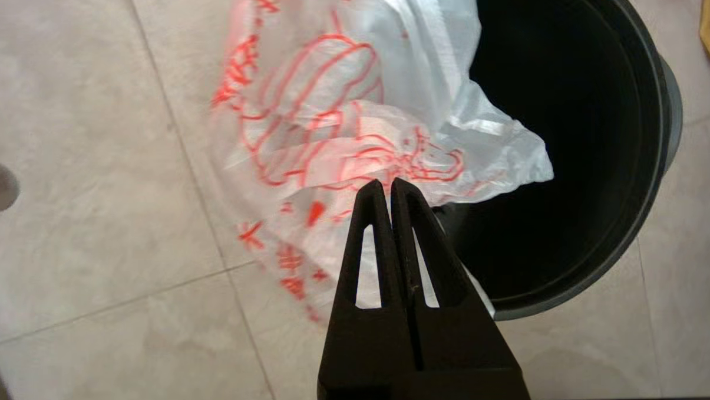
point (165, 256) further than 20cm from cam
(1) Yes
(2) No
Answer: (1) Yes
